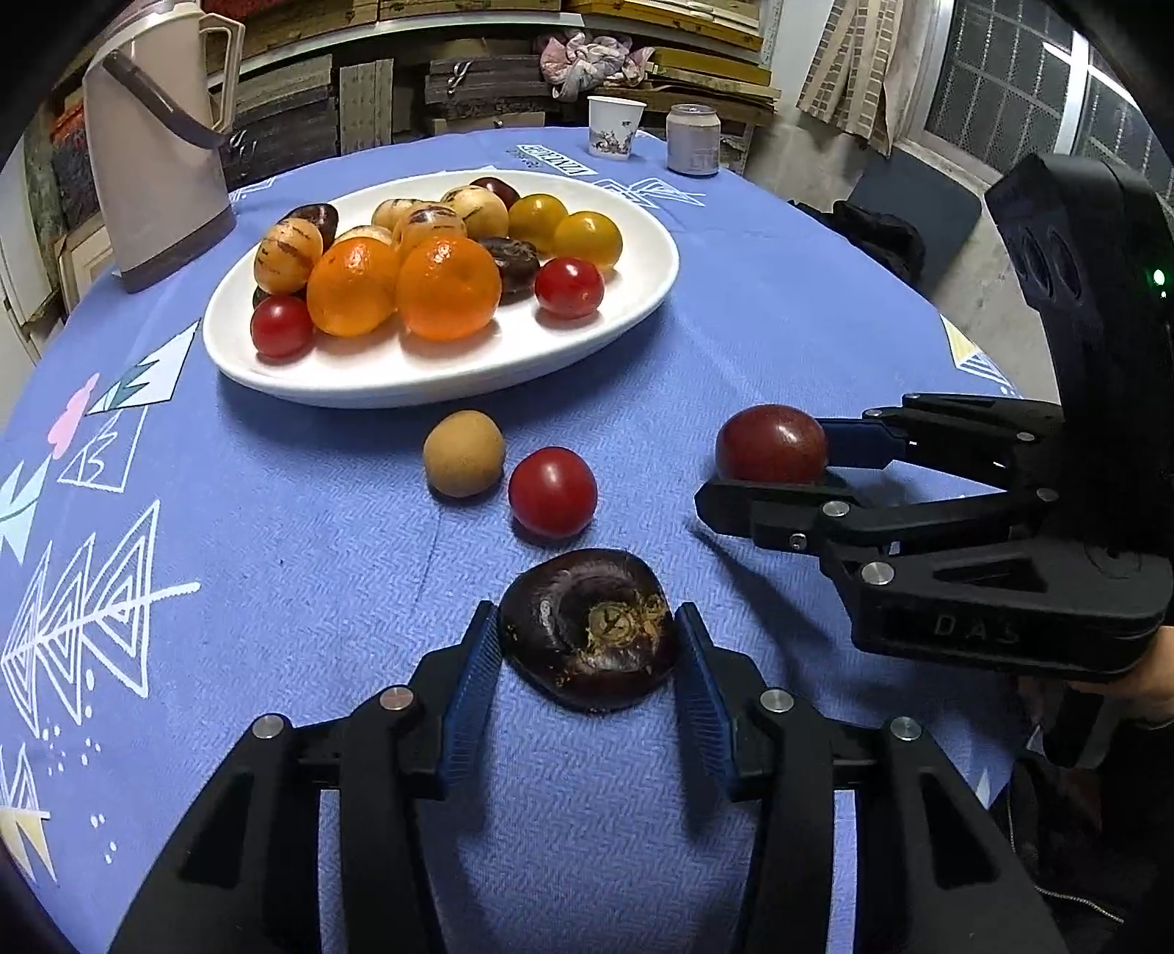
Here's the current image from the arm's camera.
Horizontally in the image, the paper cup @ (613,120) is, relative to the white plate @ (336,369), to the right.
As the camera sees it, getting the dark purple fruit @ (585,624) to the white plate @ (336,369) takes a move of 0.111 metres left, 0.089 metres up and 0.063 metres forward.
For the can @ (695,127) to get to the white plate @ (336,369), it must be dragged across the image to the left.
